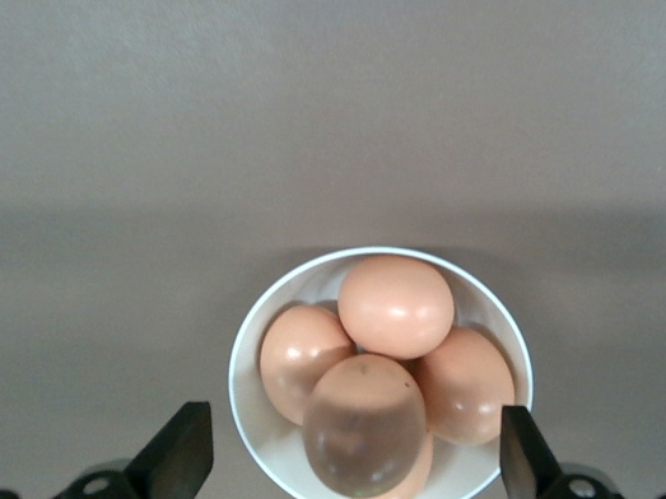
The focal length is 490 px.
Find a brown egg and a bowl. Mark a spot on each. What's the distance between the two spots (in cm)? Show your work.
Brown egg: at (306, 341), depth ≈ 19.1 cm
Bowl: at (464, 470), depth ≈ 20.3 cm
Difference across the image ≈ 8.4 cm
Depth difference = 20.3 − 19.1 = 1.2 cm
Total distance = √(difference across the image² + depth difference²) = √(8.4² + 1.2²) = 8.5 cm
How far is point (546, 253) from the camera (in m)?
0.22
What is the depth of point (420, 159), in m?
0.21
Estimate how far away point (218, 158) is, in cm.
21.6
